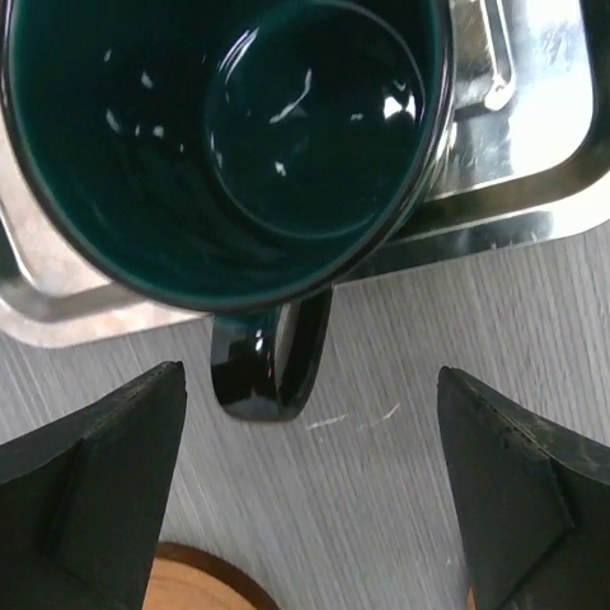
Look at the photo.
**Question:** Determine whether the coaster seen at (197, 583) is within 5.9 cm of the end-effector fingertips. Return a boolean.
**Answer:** False

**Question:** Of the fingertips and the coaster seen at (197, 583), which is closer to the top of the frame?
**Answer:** The fingertips

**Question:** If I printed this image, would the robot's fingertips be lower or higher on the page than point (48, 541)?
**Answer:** Higher

